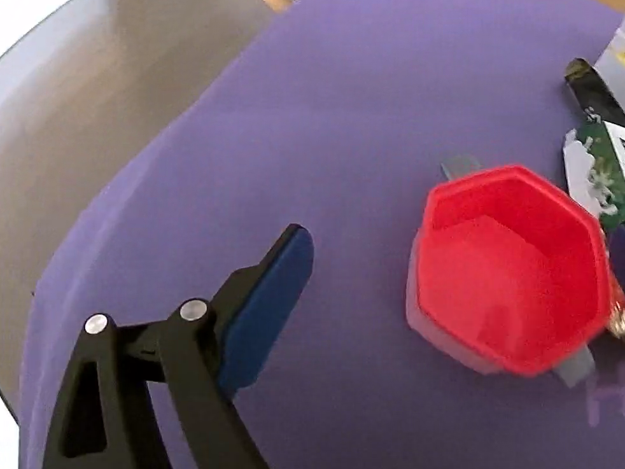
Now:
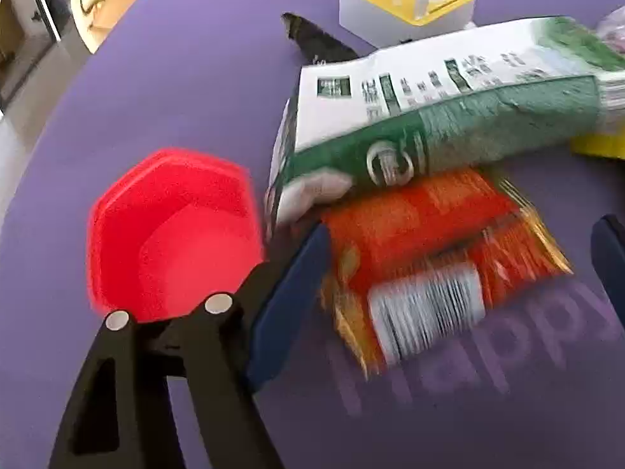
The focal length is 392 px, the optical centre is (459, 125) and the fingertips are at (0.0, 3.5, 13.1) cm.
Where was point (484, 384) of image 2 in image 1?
out of view
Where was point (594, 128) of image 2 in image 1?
out of view
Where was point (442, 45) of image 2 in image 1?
out of view
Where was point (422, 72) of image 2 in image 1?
out of view
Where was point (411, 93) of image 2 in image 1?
out of view
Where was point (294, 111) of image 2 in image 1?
[613, 163]
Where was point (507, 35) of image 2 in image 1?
out of view
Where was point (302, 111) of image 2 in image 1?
out of view
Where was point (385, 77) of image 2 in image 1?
out of view
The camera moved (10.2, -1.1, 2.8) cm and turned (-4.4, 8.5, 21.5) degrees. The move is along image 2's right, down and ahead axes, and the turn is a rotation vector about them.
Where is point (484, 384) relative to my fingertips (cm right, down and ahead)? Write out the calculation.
In image 1: out of view, so can't triangulate
Depth ≈ 10.8 cm
Right of the camera ≈ 0.8 cm
Down from the camera ≈ 8.5 cm
Offset = (right, down, depth) - fingertips = (0.8, 8.5, 10.8) - (0.0, 3.5, 13.1) = (0.8, 5.0, -2.3) cm
Between the fingers? no
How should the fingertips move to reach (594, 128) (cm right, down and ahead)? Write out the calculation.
In image 1: out of view, so can't triangulate
Depth ≈ 14.6 cm
Right of the camera ≈ 5.2 cm
Down from the camera ≈ 0.1 cm
Offset = (right, down, depth) - fingertips = (5.2, 0.1, 14.6) - (0.0, 3.5, 13.1) = (5.2, -3.4, 1.5) cm
Between the fingers? no
